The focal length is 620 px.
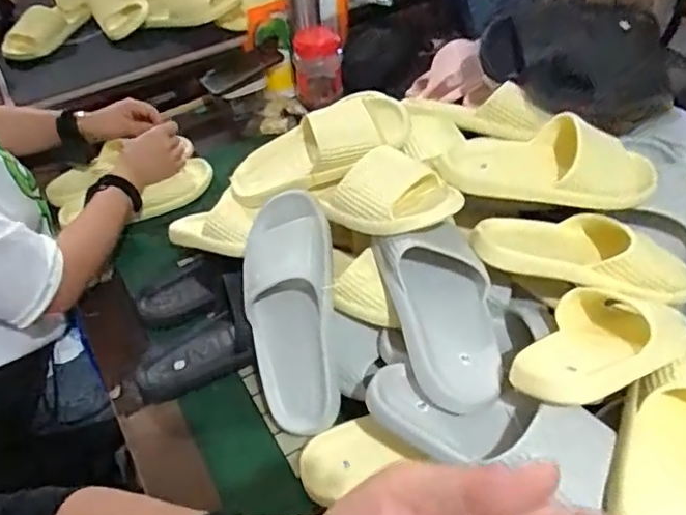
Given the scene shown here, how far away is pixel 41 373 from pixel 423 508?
0.837 meters

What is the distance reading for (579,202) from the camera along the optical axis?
71.1 centimetres

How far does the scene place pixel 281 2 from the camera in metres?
1.144

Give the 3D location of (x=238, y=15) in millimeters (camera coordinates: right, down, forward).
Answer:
(-204, -475, 1192)

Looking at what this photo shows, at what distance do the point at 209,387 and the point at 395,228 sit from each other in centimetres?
31.3

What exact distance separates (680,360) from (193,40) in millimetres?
952

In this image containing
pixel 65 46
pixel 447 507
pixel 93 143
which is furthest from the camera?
pixel 65 46

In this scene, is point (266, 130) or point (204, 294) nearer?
point (204, 294)

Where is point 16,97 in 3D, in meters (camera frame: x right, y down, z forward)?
(-0.606, -0.296, 1.107)

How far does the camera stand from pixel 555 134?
2.421ft

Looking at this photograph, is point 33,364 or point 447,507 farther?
point 33,364

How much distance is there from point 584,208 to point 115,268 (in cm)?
63.8

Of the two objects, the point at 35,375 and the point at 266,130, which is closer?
the point at 35,375

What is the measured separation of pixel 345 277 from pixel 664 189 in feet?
1.375

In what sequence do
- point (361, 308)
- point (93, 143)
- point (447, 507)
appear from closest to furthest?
point (447, 507) < point (361, 308) < point (93, 143)

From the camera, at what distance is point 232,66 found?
1.161 metres

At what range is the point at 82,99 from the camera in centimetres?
109.4

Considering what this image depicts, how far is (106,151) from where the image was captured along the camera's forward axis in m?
1.044

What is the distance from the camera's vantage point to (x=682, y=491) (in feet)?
2.141

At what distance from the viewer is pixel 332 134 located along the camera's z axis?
739 millimetres

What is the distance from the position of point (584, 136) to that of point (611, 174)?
0.169ft

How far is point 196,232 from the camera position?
2.759 ft

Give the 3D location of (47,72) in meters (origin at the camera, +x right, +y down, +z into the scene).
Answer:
(-0.552, -0.347, 1.118)
